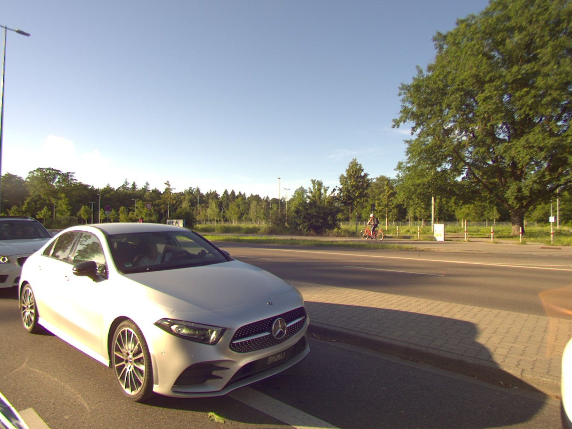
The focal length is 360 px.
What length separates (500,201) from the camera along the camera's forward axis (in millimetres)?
32814

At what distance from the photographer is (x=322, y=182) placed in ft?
105

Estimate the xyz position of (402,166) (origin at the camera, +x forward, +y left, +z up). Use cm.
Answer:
(3983, -1279, 519)

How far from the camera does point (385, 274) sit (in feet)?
30.3

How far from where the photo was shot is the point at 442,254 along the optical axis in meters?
16.2

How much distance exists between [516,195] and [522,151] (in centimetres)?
689

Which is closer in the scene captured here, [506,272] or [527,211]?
[506,272]

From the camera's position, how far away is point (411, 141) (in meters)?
35.3

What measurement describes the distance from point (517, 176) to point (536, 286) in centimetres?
2915

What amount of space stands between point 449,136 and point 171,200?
103 ft

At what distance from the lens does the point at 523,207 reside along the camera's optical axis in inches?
1281

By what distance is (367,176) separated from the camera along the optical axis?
103ft

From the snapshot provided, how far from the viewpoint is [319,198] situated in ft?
102

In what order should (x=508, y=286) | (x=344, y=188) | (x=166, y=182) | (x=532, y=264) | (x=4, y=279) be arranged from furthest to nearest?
1. (x=166, y=182)
2. (x=344, y=188)
3. (x=532, y=264)
4. (x=508, y=286)
5. (x=4, y=279)

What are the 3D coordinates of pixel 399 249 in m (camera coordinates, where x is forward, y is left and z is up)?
(18.96, -5.91, -1.78)

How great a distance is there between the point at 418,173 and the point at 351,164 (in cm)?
757

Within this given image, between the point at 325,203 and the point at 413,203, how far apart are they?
9089 mm

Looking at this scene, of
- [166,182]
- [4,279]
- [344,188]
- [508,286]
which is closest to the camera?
[4,279]

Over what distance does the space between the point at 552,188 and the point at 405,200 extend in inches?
527

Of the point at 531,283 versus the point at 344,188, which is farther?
the point at 344,188

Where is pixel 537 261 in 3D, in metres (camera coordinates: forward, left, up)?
(12.56, -8.55, -1.56)

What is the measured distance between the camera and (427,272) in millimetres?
9550

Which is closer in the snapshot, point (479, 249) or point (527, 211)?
point (479, 249)
